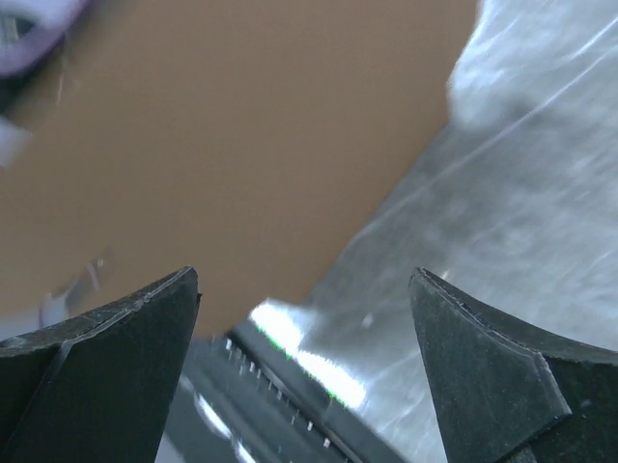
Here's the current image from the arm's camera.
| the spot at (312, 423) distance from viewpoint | 35cm |
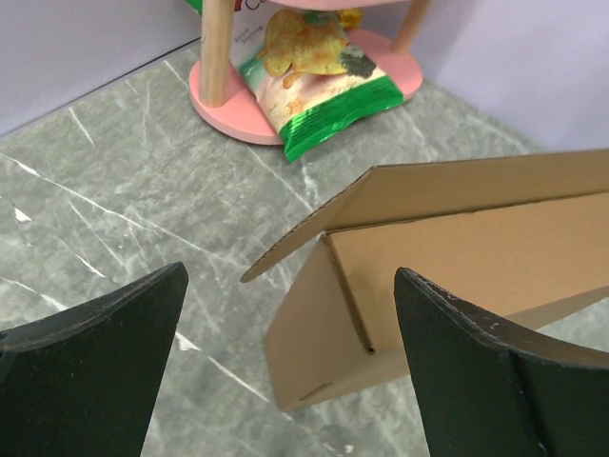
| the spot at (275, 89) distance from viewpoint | 42cm |
